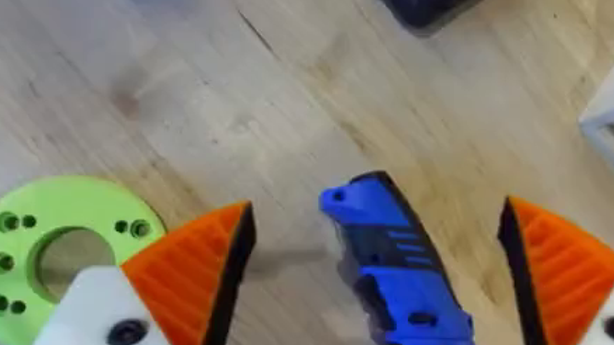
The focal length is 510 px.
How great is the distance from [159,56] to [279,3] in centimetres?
8.0

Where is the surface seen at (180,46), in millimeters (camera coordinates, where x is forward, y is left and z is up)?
(309, 72, 72)

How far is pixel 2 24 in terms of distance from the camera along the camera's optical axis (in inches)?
11.39

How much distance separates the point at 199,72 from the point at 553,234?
0.22m

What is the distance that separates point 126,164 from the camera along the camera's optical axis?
29.3cm

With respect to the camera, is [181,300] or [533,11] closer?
[181,300]

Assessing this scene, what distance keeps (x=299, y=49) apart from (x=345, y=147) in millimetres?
67

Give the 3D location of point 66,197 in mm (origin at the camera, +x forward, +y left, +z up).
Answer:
(265, 116, -12)

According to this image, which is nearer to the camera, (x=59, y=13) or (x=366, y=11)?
(x=59, y=13)

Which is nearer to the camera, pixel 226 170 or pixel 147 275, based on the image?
pixel 147 275

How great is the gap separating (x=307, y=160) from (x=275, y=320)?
0.10 meters

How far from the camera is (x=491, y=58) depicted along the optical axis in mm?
359

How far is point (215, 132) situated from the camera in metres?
0.31

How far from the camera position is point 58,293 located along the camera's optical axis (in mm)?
271

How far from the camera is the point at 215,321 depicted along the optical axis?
136 mm

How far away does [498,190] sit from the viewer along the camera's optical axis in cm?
34.5

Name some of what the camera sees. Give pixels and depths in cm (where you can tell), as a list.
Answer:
- screwdriver [405,307]
- green disc [48,260]: 27.3 cm

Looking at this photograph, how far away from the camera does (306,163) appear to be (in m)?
0.32
